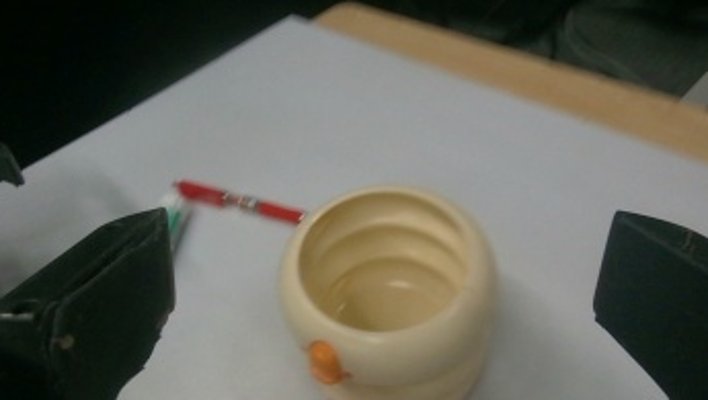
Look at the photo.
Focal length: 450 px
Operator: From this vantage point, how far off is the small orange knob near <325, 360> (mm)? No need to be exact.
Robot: 180 mm
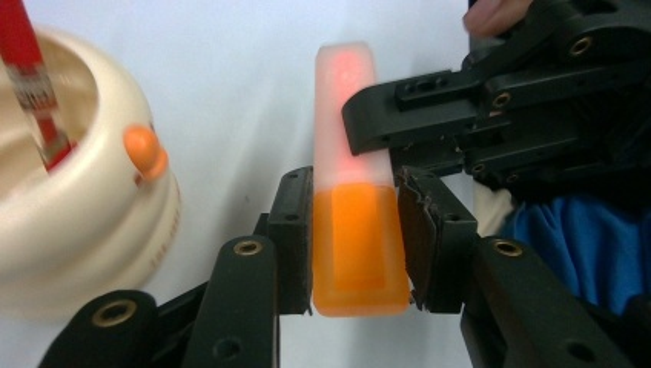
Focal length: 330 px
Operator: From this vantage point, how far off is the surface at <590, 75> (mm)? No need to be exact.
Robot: 97 mm
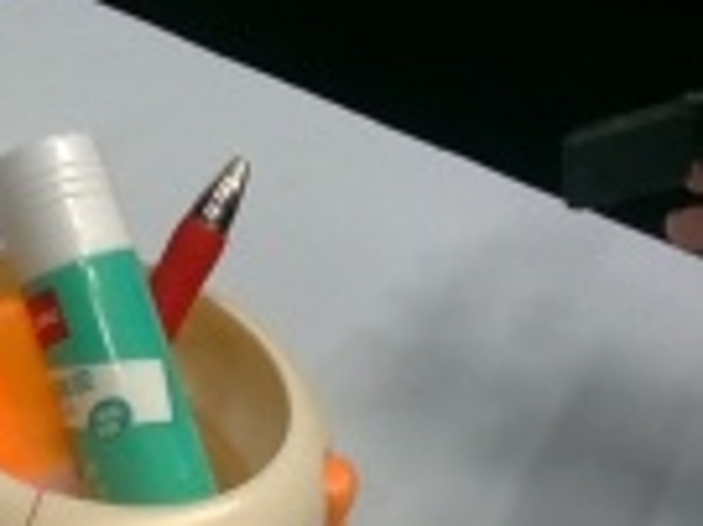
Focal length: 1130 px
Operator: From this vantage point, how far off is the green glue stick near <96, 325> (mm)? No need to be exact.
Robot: 212 mm
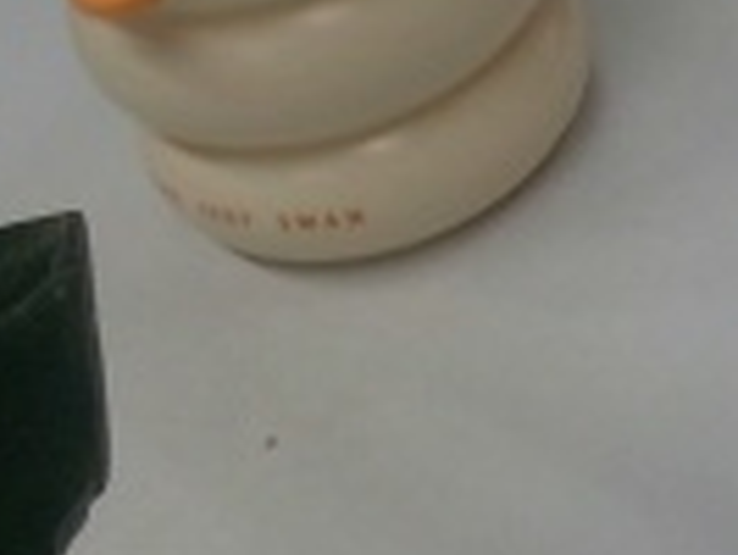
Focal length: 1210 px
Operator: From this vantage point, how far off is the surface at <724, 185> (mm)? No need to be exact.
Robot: 241 mm
